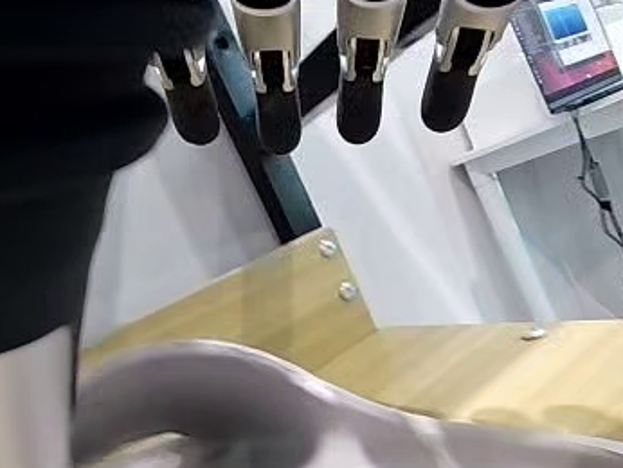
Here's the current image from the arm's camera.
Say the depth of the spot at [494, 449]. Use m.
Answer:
Maybe 0.159 metres.
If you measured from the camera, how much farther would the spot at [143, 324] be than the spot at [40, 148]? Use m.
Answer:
About 0.308 metres.
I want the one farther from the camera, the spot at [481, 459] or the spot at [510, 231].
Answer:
Farther: the spot at [510, 231]
